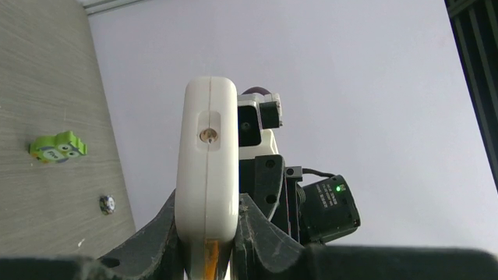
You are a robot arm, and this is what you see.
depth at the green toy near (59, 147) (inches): 19.3
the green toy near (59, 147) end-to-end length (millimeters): 76
